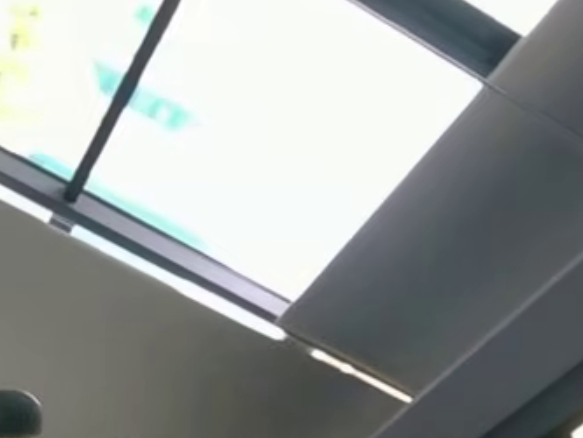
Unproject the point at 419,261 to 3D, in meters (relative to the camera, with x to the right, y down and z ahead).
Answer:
(0.477, 0.176, 3.142)

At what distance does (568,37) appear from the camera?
2807mm

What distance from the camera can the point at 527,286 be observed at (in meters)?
3.207

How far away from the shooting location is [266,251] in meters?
3.235

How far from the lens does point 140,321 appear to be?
311.3 centimetres

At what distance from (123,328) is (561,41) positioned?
1889mm

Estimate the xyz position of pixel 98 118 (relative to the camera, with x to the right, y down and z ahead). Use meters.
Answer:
(-0.755, -0.399, 2.937)

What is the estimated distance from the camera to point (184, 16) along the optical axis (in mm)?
2809

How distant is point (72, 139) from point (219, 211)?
66.6 centimetres

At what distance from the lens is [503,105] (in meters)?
2.894

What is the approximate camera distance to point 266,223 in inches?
125.03

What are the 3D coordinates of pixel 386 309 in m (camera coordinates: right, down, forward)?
(0.367, 0.374, 3.224)

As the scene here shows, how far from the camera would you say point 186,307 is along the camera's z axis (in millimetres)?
3100

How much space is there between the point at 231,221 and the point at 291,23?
80.6cm

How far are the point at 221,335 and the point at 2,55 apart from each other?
1.433 meters

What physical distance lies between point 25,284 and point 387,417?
66.38 inches

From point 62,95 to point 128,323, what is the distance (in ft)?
3.183

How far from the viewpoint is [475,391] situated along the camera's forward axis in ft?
10.912
